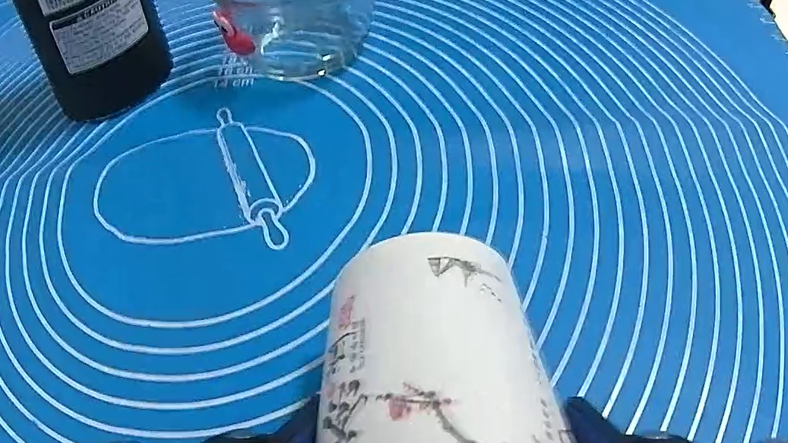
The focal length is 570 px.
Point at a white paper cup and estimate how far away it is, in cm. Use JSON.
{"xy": [443, 429], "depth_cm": 10.0}
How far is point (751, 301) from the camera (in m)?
0.195
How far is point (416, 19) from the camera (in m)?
0.280
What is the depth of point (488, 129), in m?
0.229
